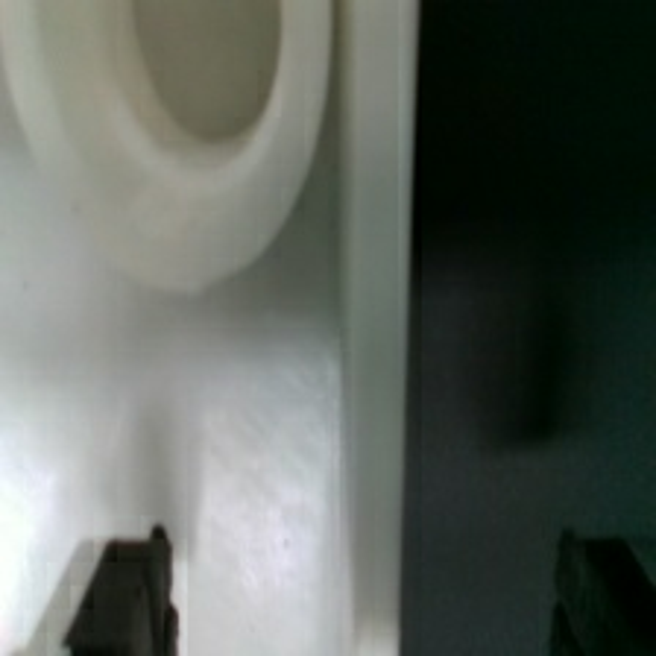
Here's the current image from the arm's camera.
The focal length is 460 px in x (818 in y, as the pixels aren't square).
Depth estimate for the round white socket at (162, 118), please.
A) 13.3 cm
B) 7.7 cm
B)
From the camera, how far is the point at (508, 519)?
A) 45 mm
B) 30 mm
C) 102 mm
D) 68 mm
C)
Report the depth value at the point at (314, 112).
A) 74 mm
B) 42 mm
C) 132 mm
A)
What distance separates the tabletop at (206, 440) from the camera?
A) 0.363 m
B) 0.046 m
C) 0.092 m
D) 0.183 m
C)
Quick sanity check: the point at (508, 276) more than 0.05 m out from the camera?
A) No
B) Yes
B)
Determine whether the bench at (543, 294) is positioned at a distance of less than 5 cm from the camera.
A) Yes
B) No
B)
